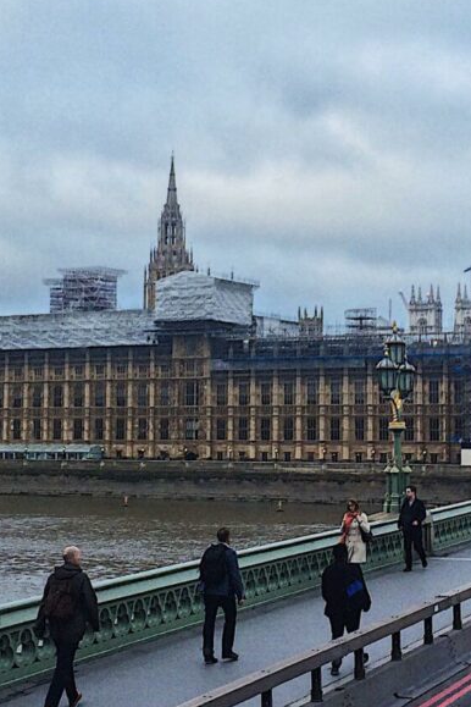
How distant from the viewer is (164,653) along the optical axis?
16.8m

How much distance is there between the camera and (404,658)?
51.1 ft

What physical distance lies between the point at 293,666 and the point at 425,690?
11.2 feet

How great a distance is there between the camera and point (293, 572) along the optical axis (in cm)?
2198

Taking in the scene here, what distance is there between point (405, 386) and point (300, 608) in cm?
1160

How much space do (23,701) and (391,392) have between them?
1917 cm

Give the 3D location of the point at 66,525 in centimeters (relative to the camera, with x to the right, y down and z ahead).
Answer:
(-985, 1001, 7864)

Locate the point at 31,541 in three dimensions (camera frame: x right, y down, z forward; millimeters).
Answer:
(-9982, 9157, 65948)

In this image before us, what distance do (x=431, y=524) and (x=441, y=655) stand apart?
38.9ft

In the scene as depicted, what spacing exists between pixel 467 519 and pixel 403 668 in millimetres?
16411

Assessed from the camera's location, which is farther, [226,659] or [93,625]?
[226,659]

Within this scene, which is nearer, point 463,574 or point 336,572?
point 336,572

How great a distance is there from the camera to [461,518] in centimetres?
3085

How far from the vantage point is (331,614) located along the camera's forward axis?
1621cm

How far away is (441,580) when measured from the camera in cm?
2396

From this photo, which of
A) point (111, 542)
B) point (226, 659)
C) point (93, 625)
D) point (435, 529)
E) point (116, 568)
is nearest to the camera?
point (93, 625)

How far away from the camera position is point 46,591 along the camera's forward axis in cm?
1350

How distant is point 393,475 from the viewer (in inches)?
1205

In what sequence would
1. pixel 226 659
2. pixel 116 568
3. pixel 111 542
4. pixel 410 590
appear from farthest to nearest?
1. pixel 111 542
2. pixel 116 568
3. pixel 410 590
4. pixel 226 659

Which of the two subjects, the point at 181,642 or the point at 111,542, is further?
the point at 111,542

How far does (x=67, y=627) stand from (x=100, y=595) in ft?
11.6

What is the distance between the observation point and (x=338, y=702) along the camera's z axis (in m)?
13.5

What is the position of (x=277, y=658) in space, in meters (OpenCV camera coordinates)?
(0.51, 3.71, 16.48)
